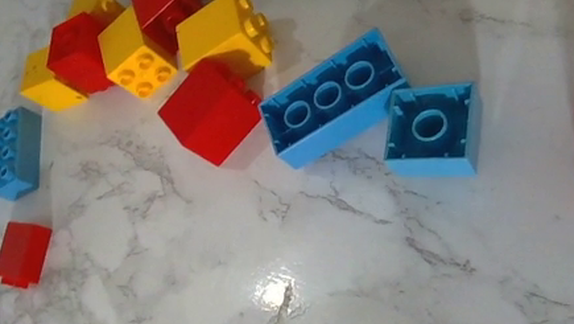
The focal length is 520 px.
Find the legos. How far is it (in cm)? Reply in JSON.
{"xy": [205, 68], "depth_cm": 26.6}
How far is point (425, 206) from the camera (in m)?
0.215
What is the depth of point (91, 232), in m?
0.331
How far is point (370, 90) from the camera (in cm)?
22.2
